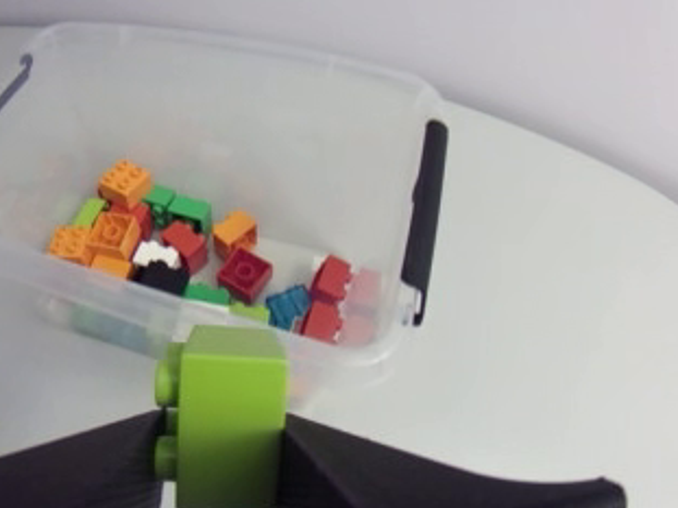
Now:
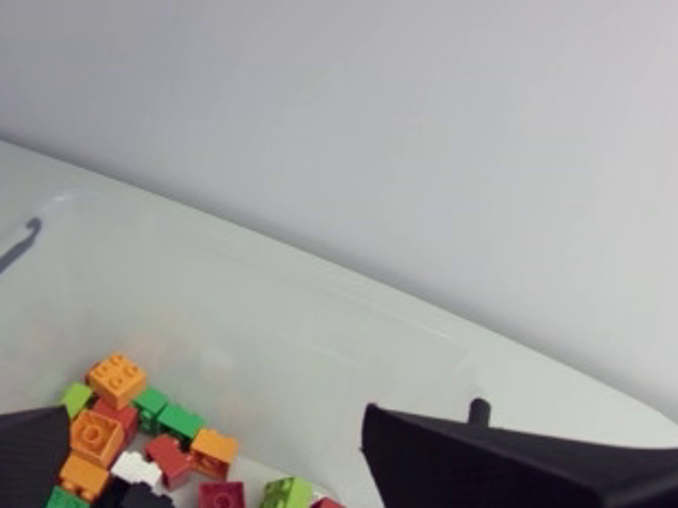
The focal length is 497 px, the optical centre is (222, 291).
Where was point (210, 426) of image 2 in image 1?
[222, 212]
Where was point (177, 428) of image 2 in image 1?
[187, 214]
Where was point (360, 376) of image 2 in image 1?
[339, 131]
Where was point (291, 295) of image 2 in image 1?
[258, 65]
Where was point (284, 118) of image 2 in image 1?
out of view
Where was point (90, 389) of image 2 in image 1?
[103, 199]
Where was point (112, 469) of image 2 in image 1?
[133, 259]
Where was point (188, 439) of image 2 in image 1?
[199, 222]
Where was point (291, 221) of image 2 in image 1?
[269, 32]
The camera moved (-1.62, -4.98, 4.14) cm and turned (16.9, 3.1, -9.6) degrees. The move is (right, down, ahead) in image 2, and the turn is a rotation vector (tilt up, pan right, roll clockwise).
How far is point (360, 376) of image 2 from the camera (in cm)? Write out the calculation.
Same point in image 1: (339, 131)
Lens distortion: too large to triangulate
Estimated depth ≈ 27.8 cm
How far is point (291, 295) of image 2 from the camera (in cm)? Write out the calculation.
Same point in image 1: (258, 65)
Lens distortion: too large to triangulate
Estimated depth ≈ 27.4 cm
